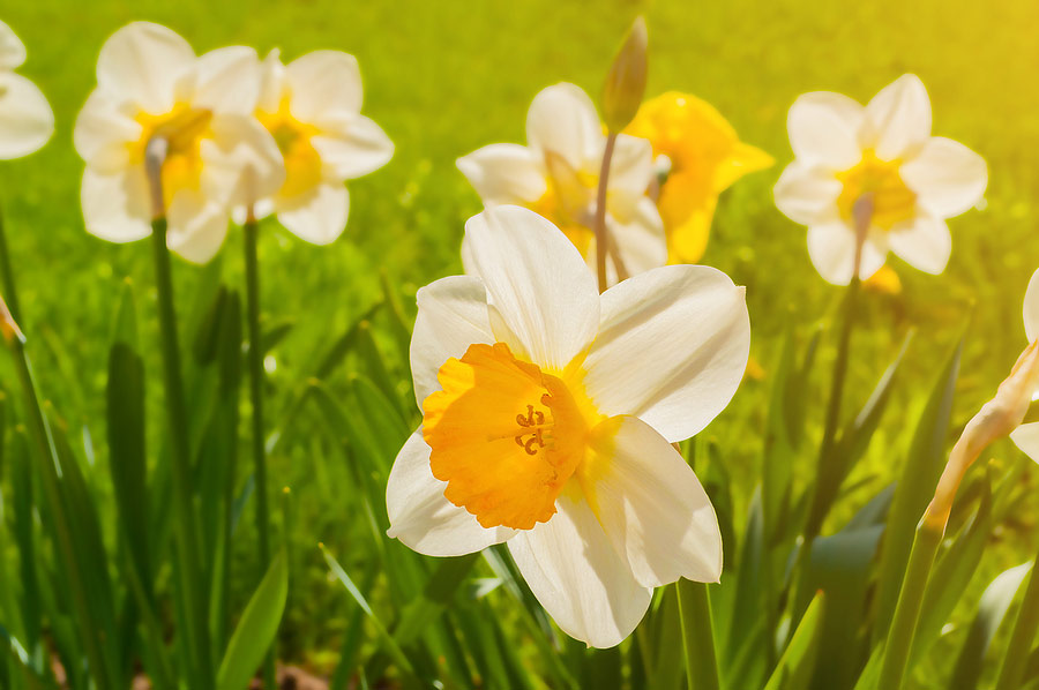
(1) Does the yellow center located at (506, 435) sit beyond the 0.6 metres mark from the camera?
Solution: No
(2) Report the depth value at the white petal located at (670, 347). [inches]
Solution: 12.6 inches
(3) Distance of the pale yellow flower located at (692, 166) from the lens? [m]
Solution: 0.496 metres
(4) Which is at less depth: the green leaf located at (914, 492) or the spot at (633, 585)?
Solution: The spot at (633, 585)
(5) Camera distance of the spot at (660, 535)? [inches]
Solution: 12.4 inches
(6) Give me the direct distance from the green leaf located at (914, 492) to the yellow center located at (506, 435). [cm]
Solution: 11.8 centimetres
